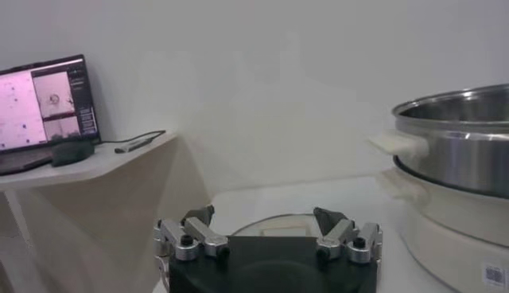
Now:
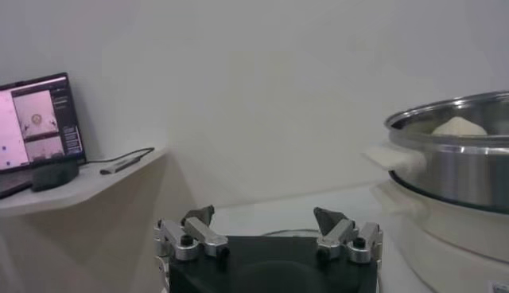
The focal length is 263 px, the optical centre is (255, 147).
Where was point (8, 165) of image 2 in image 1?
[27, 142]
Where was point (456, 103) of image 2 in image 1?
[463, 95]
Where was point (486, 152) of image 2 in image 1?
[490, 138]
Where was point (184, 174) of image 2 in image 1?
[193, 158]
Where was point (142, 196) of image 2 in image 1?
[153, 177]
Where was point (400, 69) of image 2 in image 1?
[413, 60]
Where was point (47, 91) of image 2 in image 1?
[64, 73]
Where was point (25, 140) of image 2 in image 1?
[44, 119]
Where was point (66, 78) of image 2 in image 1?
[83, 60]
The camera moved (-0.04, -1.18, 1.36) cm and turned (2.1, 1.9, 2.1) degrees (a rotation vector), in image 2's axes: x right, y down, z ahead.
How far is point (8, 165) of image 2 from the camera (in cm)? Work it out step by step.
Match in image 1: (27, 142)
Lens distortion: small
Corrected for the turn = (27, 142) rotated by (-2.1, -1.9, -2.1) degrees = (11, 160)
Shift in y = 160 - 165 = -5 px, too small to triangulate
Estimated depth ~ 77.7 cm
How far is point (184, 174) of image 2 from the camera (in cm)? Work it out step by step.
Match in image 1: (193, 158)
Lens distortion: small
Corrected for the turn = (193, 158) rotated by (-2.1, -1.9, -2.1) degrees = (184, 170)
Shift in y = 170 - 174 = -4 px, too small to triangulate
Estimated depth ~ 75.2 cm
